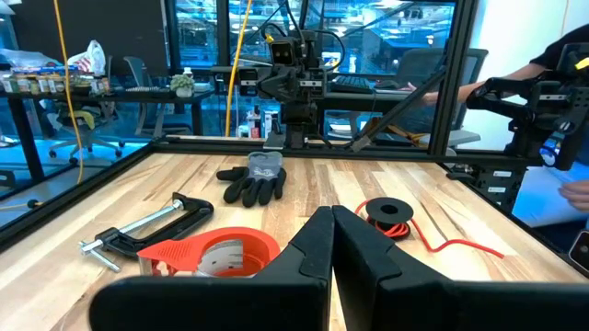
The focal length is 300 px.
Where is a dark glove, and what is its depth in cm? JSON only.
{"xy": [259, 178], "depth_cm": 57.7}
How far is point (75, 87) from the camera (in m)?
1.913
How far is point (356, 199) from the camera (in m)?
0.548
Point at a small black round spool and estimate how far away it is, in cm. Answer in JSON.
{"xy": [389, 211], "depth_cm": 44.7}
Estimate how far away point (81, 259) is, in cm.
36.1
